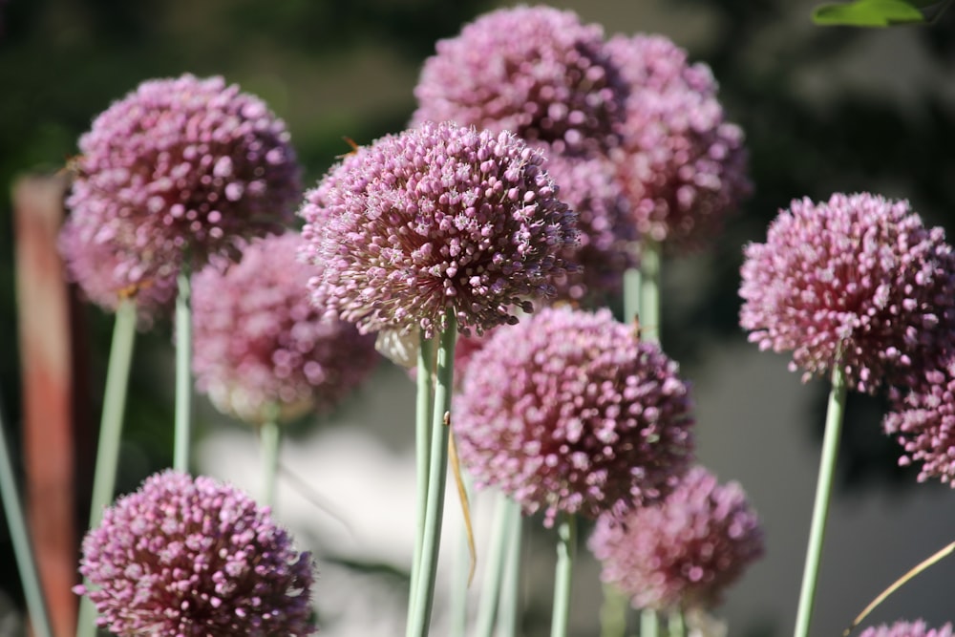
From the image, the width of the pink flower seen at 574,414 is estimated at 7.4 centimetres.
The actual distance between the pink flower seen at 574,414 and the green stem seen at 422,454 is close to 5.6 centimetres.
